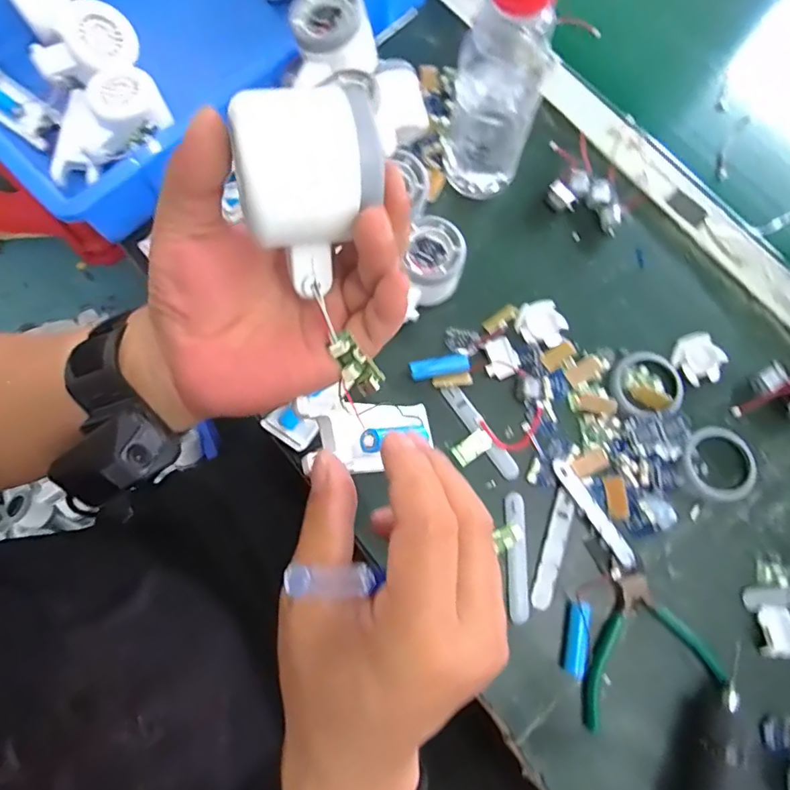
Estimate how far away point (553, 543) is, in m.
0.409
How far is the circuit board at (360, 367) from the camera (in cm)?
24.9
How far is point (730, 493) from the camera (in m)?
0.423
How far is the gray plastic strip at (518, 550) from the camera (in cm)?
41.4
